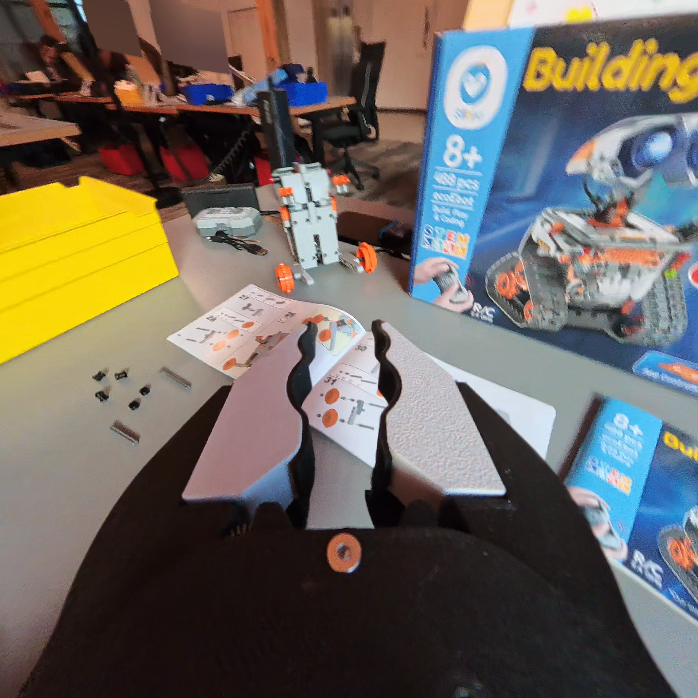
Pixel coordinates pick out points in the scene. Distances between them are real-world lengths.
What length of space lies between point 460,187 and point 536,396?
19.3 centimetres

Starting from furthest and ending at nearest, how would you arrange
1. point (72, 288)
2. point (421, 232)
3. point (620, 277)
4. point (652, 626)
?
1. point (72, 288)
2. point (421, 232)
3. point (620, 277)
4. point (652, 626)

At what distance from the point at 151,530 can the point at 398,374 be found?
74mm

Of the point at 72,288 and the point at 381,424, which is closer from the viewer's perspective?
the point at 381,424

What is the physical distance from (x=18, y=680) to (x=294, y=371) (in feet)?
0.726

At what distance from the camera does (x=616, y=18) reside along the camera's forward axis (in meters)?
0.159

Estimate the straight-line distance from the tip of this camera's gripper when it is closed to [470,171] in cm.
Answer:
19.1

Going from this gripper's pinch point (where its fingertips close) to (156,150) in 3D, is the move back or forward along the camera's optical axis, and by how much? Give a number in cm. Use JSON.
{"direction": "forward", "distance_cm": 308.5}

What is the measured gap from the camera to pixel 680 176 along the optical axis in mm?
176

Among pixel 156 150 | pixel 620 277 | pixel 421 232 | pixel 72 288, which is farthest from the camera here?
pixel 156 150

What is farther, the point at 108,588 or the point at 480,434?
the point at 480,434

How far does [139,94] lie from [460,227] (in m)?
3.963

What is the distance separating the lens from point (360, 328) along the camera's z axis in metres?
0.315

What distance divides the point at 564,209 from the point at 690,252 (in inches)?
3.14

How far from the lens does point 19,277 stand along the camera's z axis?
28.8 cm

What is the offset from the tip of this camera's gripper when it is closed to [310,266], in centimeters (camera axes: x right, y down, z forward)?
(-5.2, -10.0, 24.9)

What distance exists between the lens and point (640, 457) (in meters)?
0.205

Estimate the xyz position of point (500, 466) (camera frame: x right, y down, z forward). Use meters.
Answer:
(0.035, 0.028, 0.068)

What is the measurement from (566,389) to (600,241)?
0.121 m

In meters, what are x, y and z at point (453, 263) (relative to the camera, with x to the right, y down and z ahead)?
(0.108, -0.088, 0.301)

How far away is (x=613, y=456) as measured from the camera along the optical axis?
0.206m

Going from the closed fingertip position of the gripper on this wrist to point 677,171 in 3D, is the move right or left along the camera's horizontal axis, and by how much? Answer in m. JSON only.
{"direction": "right", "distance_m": 0.199}

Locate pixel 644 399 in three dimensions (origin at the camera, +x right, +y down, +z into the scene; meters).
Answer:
(0.246, 0.042, 0.244)

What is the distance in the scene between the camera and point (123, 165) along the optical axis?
134.32 inches

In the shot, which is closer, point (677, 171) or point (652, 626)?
point (652, 626)

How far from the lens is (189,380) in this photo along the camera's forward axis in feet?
0.928

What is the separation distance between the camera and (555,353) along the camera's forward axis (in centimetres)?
28.5
